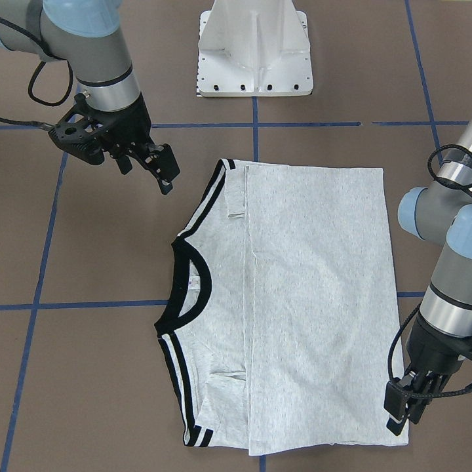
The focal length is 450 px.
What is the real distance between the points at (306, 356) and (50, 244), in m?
0.53
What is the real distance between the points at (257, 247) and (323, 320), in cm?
18.5
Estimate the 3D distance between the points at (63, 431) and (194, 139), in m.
0.60
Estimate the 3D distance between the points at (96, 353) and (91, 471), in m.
0.18
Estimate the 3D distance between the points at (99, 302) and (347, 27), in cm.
87.1
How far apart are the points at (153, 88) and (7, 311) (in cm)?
55.3
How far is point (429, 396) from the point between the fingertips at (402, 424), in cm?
6.1
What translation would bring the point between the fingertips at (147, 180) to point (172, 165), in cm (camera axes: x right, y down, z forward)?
6.1, -1.5, -7.0
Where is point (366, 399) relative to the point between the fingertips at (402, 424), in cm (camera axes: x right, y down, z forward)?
-3.4, 0.0, 10.4
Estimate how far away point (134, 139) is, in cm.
66.0
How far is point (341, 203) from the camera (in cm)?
91.8
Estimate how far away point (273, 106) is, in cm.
102.2
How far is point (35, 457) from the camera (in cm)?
71.1
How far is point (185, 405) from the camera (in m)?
0.75
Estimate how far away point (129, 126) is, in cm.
63.9
